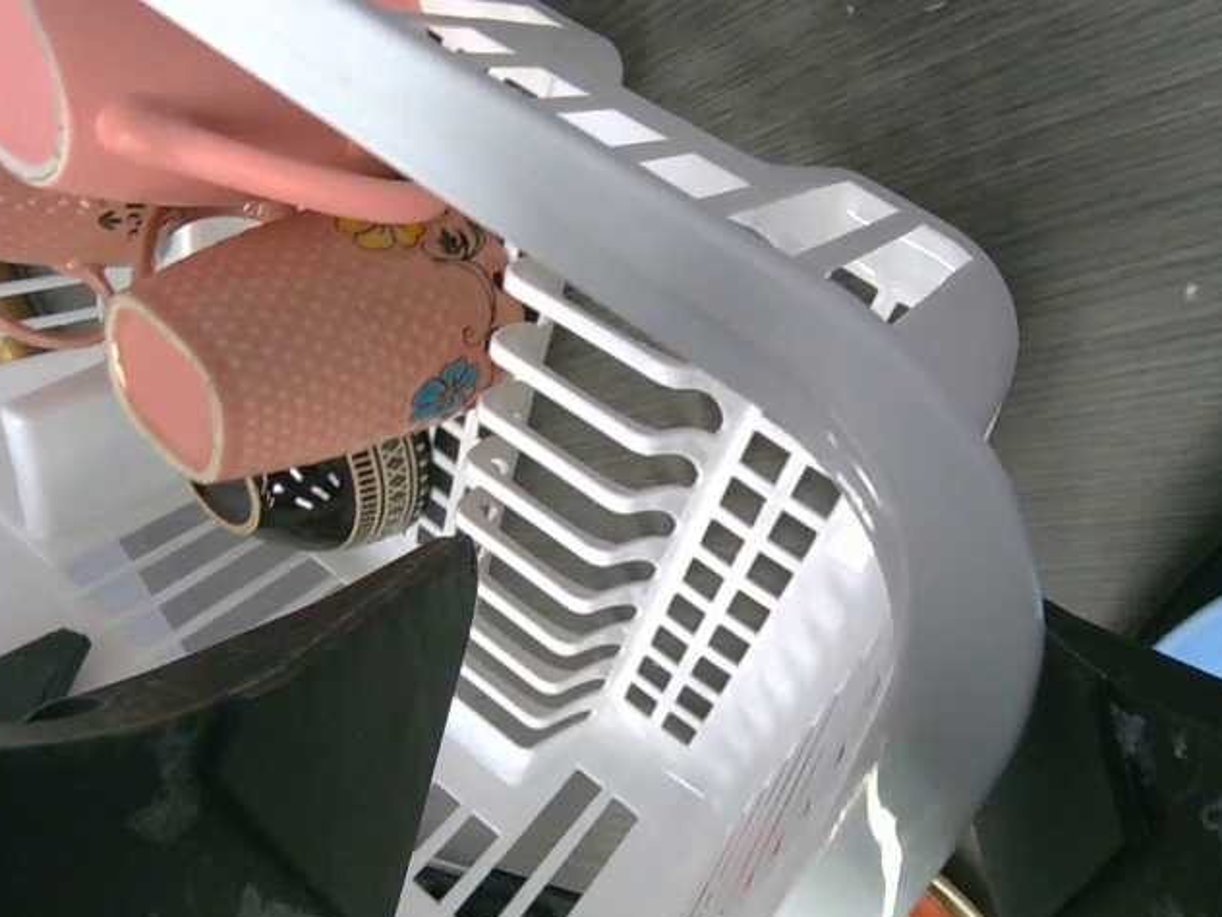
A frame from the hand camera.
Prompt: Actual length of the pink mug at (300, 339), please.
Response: Roughly 11.1 centimetres.

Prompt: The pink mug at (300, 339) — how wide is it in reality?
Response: Something like 6.8 centimetres.

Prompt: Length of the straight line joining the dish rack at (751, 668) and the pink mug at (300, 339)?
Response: I'd say 18.5 centimetres.

